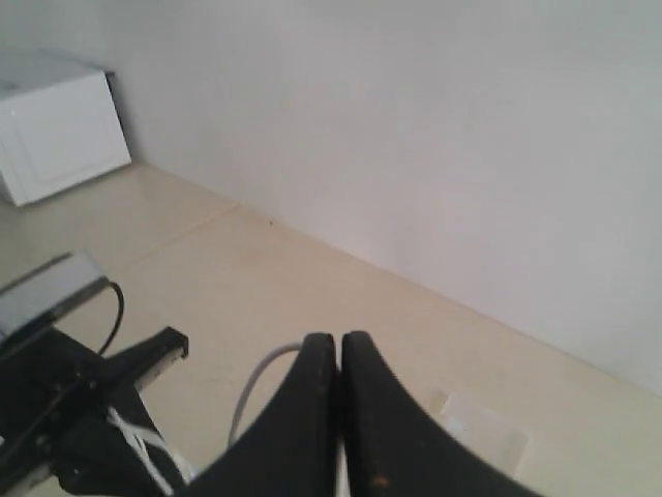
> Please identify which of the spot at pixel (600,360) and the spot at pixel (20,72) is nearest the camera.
the spot at pixel (600,360)
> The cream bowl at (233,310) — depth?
not found
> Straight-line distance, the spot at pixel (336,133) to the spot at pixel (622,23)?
438 mm
